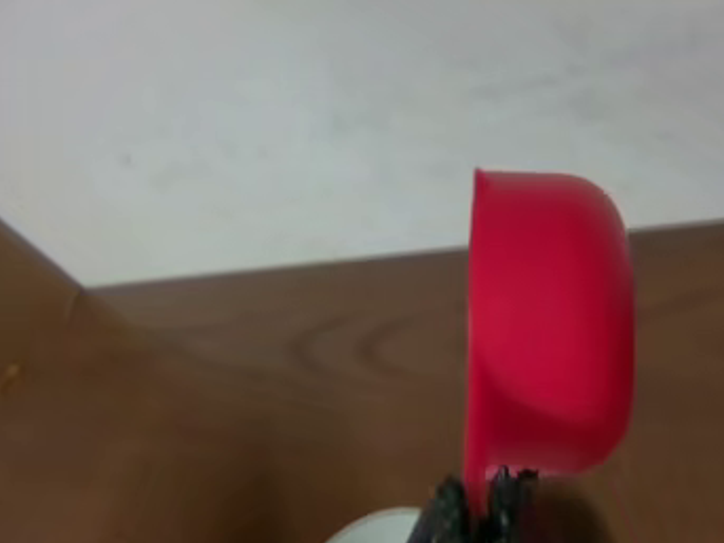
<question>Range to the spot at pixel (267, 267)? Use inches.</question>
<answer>Approximately 30.4 in.</answer>
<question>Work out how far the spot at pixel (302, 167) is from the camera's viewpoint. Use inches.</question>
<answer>It's about 24.2 in away.</answer>
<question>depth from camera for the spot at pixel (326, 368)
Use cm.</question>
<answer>It's roughly 59.4 cm from the lens.</answer>
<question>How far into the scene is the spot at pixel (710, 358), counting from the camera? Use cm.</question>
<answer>Estimated at 38.7 cm.</answer>
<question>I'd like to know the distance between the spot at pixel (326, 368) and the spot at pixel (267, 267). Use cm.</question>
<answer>Around 21.2 cm.</answer>
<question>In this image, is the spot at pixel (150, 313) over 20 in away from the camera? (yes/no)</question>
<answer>Yes.</answer>
